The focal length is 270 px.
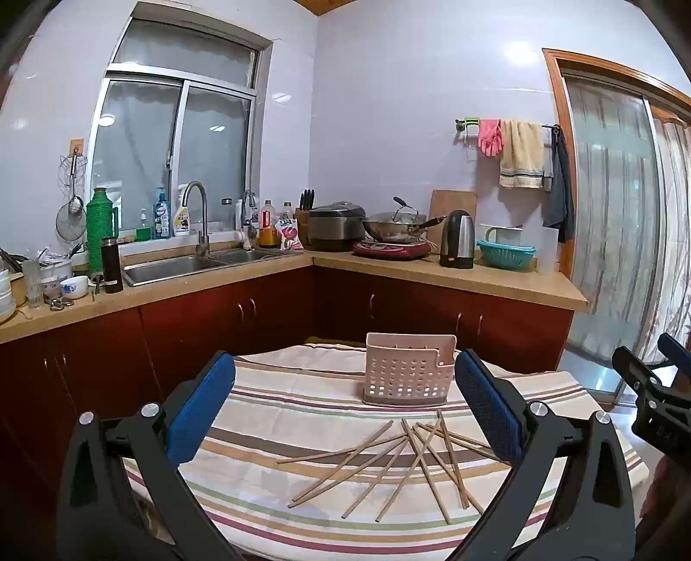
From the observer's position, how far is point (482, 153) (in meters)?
1.18

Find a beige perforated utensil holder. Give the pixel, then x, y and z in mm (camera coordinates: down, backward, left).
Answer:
[407,373], at (185, -489, -121)

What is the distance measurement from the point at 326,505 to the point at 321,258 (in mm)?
1010

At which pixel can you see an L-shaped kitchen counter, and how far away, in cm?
(432,269), 97.3 cm

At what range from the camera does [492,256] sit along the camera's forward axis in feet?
3.44

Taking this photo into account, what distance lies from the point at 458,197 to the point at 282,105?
133.1cm

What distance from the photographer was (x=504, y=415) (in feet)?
0.23

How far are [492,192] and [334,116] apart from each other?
1.21m

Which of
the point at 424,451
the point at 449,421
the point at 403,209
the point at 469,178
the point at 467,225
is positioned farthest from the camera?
the point at 469,178

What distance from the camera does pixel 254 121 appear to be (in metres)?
1.51

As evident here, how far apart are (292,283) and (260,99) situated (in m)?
1.33

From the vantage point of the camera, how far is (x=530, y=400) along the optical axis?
0.47m

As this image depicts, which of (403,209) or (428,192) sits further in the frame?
(428,192)

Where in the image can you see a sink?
[182,264]

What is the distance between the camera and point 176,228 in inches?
47.05

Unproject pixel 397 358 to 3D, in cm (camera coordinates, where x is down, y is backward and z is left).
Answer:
(15.0, -48.4, -9.8)

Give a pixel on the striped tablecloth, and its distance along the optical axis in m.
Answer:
[267,435], 0.416 m

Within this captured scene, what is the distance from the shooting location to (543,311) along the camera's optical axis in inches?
27.29

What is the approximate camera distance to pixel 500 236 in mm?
1059

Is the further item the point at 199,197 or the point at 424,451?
the point at 199,197

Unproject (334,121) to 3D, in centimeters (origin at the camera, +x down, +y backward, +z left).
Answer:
(-113.4, -167.2, 8.5)
